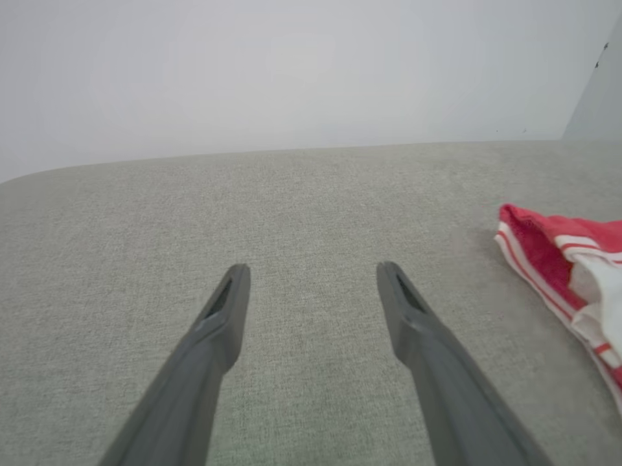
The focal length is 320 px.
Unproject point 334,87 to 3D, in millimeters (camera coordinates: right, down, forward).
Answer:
(39, -251, 541)

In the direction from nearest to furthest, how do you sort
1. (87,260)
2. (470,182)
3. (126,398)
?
(126,398) → (87,260) → (470,182)

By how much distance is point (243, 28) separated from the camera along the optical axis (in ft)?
1.53

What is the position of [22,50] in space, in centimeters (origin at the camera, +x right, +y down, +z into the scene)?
(-41.1, -25.9, 43.3)

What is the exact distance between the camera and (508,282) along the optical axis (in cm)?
22.4

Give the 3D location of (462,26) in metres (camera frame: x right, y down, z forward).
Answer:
(0.253, -0.346, 0.514)

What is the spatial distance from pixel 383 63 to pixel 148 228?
462mm

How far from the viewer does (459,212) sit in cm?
28.5

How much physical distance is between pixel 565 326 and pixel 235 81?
52.0 cm

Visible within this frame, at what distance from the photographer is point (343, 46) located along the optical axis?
0.50m

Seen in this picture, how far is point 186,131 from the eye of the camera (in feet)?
1.79

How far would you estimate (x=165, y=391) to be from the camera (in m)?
0.06

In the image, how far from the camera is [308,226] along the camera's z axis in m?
0.27

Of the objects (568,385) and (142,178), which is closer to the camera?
(568,385)

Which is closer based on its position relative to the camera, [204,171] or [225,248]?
[225,248]

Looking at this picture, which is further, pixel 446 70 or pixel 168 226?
pixel 446 70

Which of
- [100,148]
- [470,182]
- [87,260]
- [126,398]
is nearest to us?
[126,398]

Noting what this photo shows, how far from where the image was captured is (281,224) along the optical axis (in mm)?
275

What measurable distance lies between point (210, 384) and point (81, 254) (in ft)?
0.81

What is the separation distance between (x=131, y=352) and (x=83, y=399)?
0.101ft

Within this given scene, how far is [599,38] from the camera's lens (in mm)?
561

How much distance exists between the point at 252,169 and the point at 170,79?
0.25 meters

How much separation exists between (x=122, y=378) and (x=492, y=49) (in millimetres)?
695
